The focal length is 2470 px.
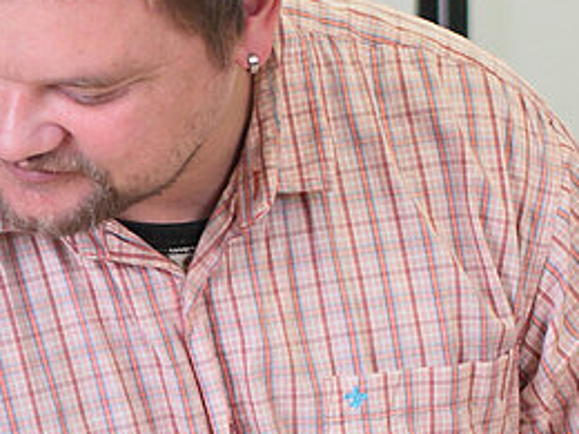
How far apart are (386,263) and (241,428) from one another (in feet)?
0.46

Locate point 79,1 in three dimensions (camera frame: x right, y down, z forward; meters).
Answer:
(-0.11, -0.12, 1.33)

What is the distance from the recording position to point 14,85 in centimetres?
136

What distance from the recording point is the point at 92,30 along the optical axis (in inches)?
52.6

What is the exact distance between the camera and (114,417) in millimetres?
1451

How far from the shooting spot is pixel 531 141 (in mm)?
1616

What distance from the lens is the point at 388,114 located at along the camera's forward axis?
1.60m

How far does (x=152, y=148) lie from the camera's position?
141 centimetres

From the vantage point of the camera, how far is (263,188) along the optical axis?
1.53m

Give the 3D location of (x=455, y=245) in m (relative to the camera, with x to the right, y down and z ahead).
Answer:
(0.10, 0.02, 1.57)

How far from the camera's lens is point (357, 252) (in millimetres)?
1550

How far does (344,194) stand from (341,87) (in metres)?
0.08

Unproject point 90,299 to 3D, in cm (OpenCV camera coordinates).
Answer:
(-12, 5, 147)

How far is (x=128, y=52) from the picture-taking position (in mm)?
1352
